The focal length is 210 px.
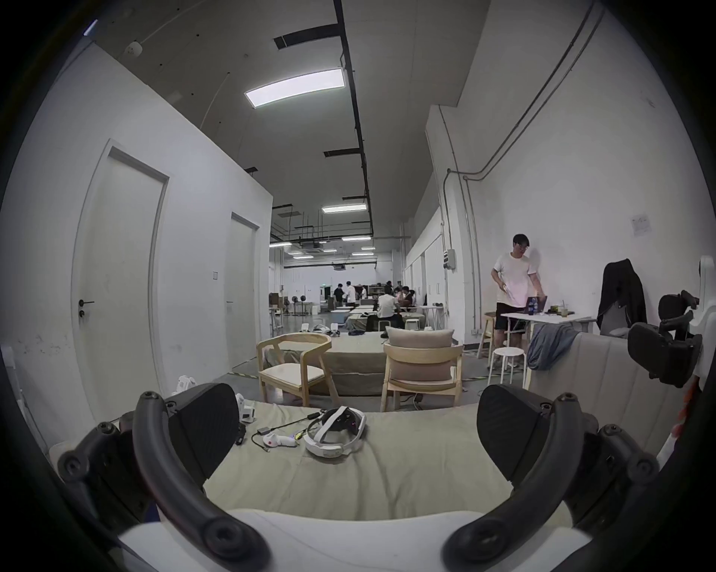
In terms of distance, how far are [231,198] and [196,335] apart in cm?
193.6

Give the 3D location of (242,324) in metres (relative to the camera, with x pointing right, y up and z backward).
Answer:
(-1.798, -0.588, -2.962)

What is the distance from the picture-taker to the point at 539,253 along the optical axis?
209.7 centimetres

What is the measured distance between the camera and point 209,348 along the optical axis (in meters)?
2.120

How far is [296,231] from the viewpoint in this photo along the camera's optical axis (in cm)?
932.4

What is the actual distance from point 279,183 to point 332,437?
320.65 inches

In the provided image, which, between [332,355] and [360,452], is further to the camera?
[332,355]

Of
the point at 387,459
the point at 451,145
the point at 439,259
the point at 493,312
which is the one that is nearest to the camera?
the point at 387,459

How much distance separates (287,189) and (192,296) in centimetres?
684.4

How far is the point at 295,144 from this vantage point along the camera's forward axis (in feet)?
16.141

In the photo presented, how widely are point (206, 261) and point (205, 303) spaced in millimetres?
510

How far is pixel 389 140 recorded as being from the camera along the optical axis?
5.014m

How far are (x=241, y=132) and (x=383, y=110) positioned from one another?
3.599 meters

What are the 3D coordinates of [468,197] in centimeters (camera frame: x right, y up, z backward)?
(207.7, 167.8, -343.0)

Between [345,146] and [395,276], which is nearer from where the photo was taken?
[345,146]

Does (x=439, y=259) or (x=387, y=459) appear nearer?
(x=387, y=459)

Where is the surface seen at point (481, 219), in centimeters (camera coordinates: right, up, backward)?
(227.6, 123.8, -337.2)

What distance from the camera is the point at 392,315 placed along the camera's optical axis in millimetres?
5048

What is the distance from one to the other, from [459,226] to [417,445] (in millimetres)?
3667

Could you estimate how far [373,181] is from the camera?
7187 millimetres

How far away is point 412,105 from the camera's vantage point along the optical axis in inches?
144.69

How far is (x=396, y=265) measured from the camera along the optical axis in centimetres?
793.4

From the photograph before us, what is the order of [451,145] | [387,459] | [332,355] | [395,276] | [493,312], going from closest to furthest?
[387,459] → [332,355] → [493,312] → [451,145] → [395,276]
